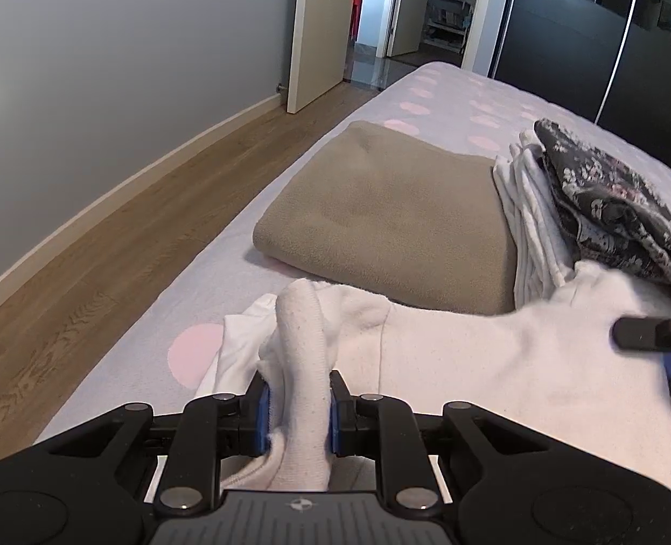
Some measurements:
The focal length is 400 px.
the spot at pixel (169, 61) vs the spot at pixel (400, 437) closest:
spot at pixel (400, 437)
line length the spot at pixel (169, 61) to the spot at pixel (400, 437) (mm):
1393
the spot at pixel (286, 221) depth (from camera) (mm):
384
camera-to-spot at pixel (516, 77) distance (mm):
2071
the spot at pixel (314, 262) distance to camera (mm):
380
